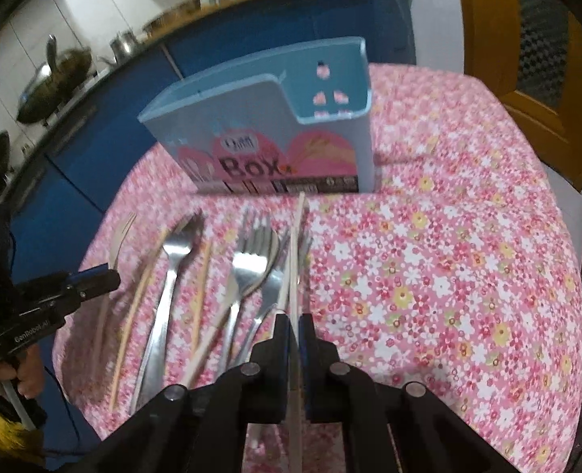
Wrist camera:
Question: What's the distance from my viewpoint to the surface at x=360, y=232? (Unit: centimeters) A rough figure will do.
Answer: 17

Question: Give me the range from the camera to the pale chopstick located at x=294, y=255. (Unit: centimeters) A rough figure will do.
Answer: 16

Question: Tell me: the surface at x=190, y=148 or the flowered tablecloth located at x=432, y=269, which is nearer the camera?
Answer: flowered tablecloth located at x=432, y=269

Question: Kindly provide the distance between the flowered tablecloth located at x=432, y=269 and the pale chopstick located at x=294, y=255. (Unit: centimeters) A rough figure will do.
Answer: 9

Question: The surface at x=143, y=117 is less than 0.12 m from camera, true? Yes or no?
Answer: No

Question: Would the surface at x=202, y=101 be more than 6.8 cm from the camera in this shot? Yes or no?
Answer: Yes

